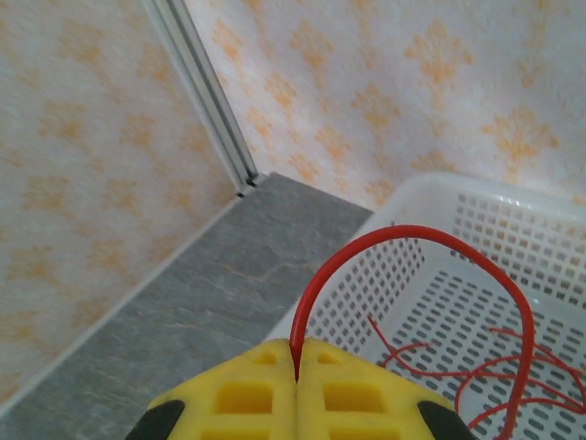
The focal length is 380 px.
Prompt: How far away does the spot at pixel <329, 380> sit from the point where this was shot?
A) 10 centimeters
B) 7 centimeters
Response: B) 7 centimeters

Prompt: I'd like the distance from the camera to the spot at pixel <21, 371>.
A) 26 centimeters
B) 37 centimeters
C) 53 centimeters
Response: C) 53 centimeters

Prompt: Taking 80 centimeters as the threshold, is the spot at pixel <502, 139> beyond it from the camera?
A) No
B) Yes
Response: A) No

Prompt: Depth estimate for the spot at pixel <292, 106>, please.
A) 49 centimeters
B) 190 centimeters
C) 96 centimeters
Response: A) 49 centimeters

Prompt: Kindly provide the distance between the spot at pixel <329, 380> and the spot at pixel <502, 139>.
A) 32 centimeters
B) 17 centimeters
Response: A) 32 centimeters

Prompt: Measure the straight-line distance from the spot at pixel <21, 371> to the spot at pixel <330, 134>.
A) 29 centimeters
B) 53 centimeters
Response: B) 53 centimeters

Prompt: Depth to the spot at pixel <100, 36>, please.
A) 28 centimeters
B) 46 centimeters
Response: B) 46 centimeters

